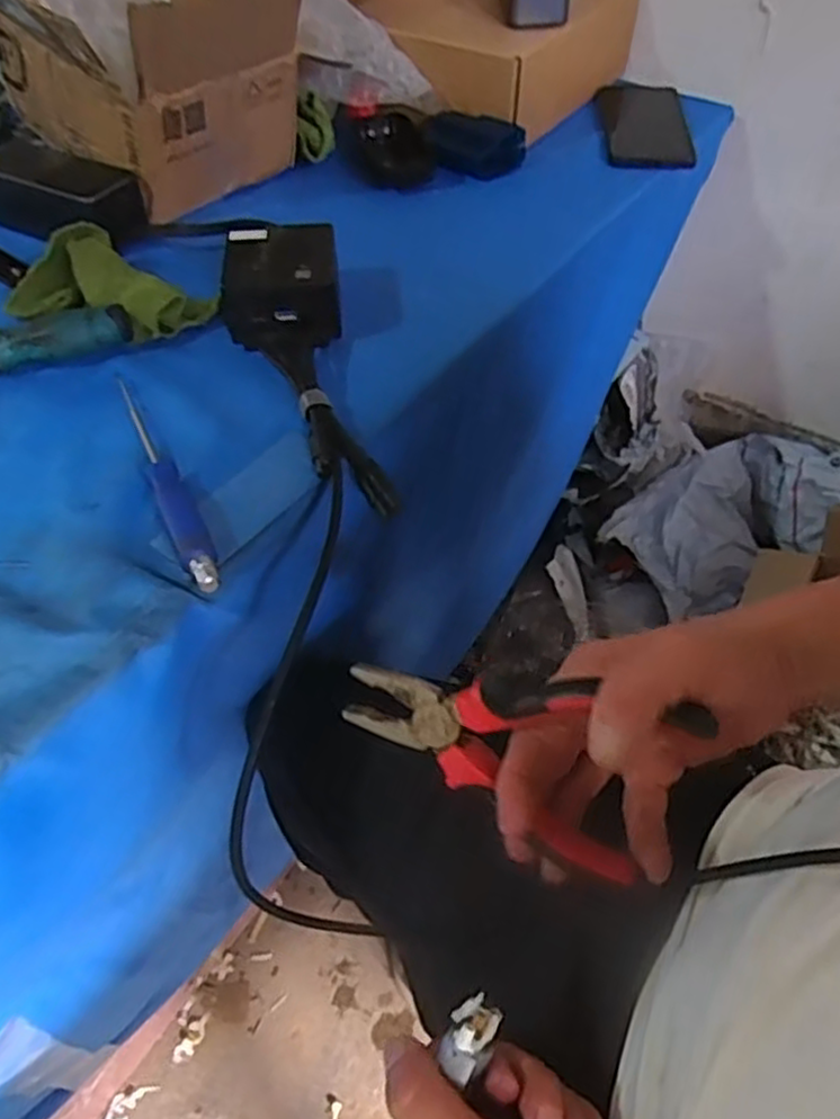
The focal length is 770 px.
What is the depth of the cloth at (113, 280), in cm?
53.4
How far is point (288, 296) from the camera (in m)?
0.50
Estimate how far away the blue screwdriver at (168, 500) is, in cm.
43.3
